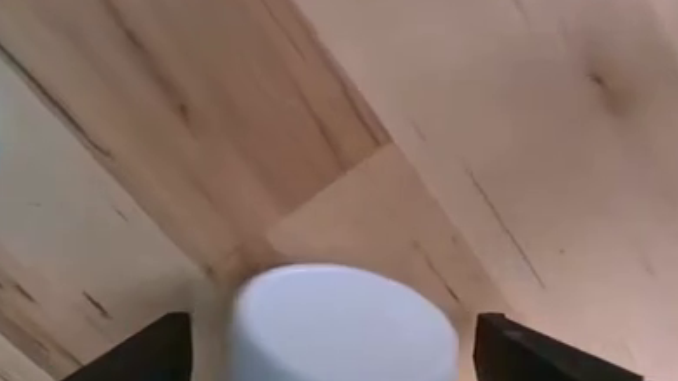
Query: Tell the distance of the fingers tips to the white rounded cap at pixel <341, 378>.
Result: 1.3 centimeters from the fingertips.
